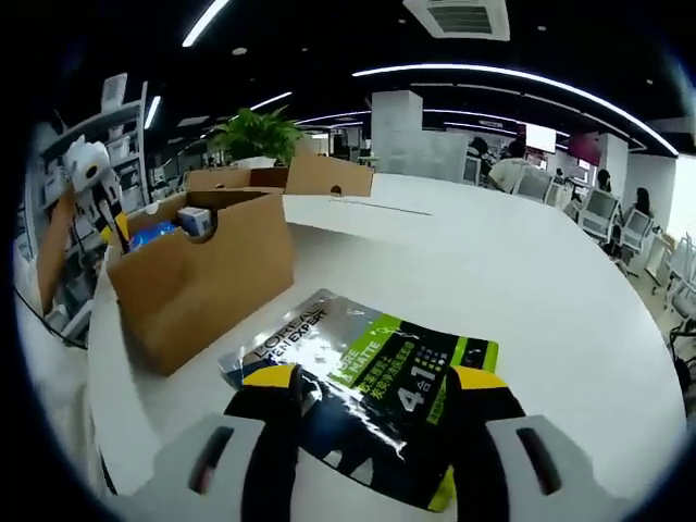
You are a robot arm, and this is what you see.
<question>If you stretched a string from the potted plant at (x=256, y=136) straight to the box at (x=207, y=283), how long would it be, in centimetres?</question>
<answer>~78.1cm</answer>
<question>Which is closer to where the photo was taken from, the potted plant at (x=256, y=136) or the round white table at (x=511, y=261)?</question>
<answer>The closer one is the round white table.</answer>
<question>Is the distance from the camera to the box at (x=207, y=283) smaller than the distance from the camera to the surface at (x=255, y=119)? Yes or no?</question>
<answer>Yes</answer>
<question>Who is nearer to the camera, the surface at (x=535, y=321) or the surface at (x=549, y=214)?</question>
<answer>The surface at (x=535, y=321).</answer>
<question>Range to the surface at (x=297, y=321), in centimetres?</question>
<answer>Maybe 16.3cm.</answer>
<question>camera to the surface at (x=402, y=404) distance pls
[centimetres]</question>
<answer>Approximately 10.4cm.</answer>
